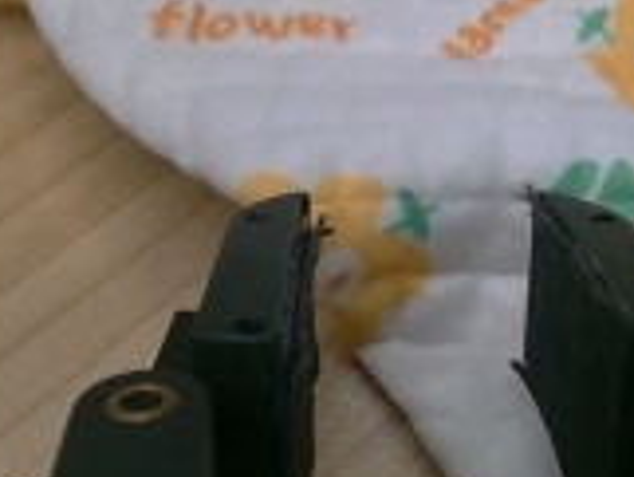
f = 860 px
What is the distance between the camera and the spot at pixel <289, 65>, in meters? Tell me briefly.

Relative to the camera, the spot at pixel <289, 65> sits at a depth of 0.128 m.

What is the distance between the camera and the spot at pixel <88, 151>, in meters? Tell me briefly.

Relative to the camera, the spot at pixel <88, 151> sits at a depth of 0.144 m.

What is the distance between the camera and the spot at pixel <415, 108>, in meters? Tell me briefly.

Relative to the camera, the spot at pixel <415, 108> sits at a depth of 0.105 m.

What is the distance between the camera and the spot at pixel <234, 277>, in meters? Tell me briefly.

Relative to the camera, the spot at pixel <234, 277> sits at a depth of 0.081 m.

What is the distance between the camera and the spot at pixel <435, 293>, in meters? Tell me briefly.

Relative to the camera, the spot at pixel <435, 293> sits at a depth of 0.101 m.

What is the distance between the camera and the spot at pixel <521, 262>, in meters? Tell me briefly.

Relative to the camera, the spot at pixel <521, 262> sits at a depth of 0.102 m.

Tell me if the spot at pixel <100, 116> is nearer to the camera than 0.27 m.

Yes

